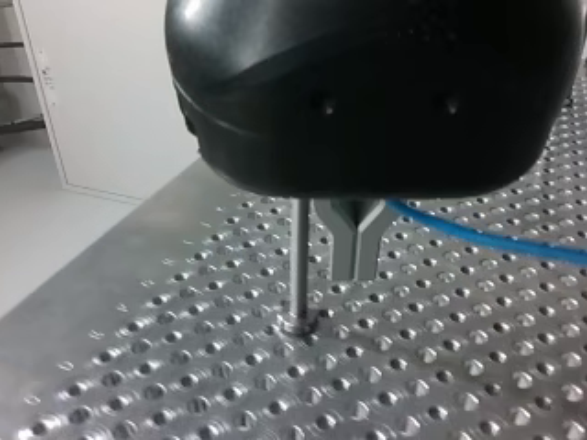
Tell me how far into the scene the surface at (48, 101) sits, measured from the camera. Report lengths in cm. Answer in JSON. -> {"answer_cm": 158.5}
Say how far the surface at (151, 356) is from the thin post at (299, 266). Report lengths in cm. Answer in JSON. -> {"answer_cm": 7.7}
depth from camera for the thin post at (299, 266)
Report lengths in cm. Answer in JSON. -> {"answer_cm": 24.4}
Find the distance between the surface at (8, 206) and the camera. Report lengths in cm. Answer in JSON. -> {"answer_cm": 167.2}
